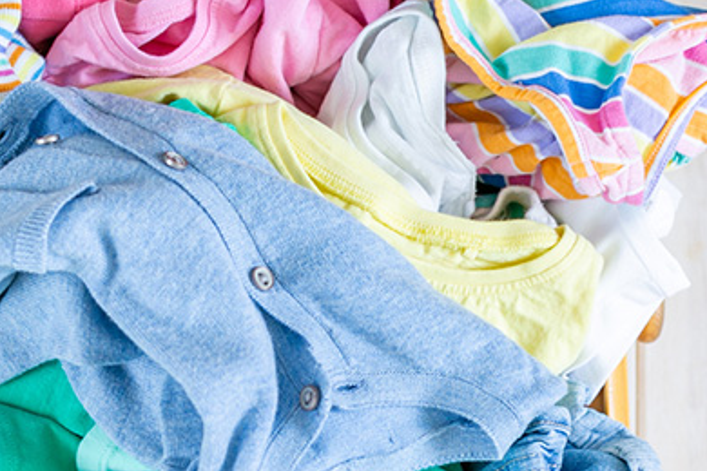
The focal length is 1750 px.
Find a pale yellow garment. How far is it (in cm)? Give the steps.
Location: (434, 243)
Opposite edges: (107, 84), (590, 323)
Span in the image = sqrt((590 - 107)^2 + (323 - 84)^2) = 539 px
Real span: about 28.5 cm
Distance from the camera = focal length * real span / span in the image = 1750 * 28.5 / 539 = 92.5 cm
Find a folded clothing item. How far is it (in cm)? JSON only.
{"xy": [187, 317], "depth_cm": 86.6}
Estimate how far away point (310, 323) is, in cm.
88.1
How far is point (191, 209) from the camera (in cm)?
87.8
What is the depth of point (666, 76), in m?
0.95
